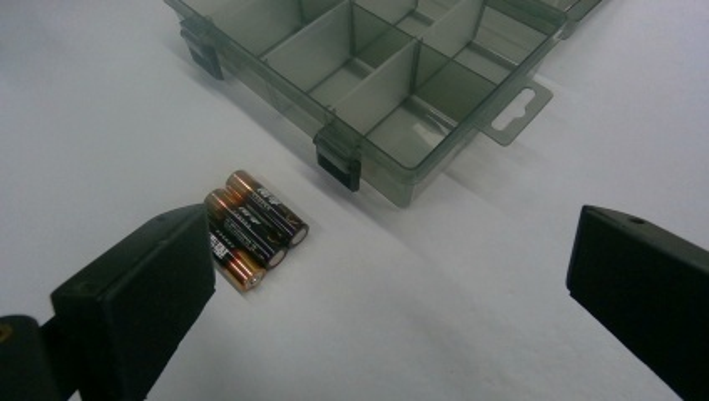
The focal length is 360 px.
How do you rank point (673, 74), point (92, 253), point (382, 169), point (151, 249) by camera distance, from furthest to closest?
point (673, 74) → point (92, 253) → point (382, 169) → point (151, 249)

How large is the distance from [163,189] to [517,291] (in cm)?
19.1

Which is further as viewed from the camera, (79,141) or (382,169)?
(79,141)

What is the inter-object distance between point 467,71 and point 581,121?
0.278 ft

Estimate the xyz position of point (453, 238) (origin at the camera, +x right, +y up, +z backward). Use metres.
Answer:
(0.050, -0.019, -0.181)

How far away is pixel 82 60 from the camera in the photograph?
250 mm

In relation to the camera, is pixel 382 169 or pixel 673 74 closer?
pixel 382 169

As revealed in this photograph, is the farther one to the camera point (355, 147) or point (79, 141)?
point (79, 141)

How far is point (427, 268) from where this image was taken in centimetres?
17.5

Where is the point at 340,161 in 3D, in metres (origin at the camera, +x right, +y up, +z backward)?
(-0.006, 0.018, -0.171)

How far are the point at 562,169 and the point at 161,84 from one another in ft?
0.817

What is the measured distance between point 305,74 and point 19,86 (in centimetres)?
19.8

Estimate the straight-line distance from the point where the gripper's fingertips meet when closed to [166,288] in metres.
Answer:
0.063

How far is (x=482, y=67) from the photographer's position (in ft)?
0.745

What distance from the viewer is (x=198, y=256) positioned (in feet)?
0.269

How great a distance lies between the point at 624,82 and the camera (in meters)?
0.218

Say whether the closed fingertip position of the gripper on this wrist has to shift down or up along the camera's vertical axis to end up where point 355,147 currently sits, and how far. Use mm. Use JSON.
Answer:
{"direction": "up", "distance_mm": 30}

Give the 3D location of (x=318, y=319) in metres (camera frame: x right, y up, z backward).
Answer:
(-0.016, -0.055, -0.167)

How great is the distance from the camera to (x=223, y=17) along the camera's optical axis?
20.5 cm

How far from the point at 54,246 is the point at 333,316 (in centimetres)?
15.3

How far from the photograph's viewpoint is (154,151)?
213 millimetres

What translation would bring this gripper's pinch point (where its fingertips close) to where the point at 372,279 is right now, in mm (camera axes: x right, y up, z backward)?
(0, -32, -62)

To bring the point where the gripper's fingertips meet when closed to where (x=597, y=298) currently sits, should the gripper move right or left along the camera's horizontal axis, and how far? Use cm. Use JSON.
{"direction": "right", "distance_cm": 4.7}

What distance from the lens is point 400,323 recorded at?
0.540 feet

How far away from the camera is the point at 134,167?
0.685 feet

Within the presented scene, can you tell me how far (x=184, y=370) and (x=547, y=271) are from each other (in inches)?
6.79

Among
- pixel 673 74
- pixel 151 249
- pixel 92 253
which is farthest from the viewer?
pixel 673 74
